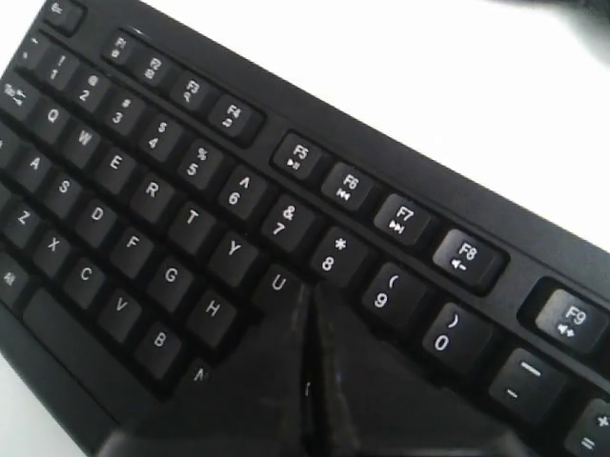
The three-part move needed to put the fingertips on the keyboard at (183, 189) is 42 millimeters left, 24 millimeters up and 53 millimeters forward.
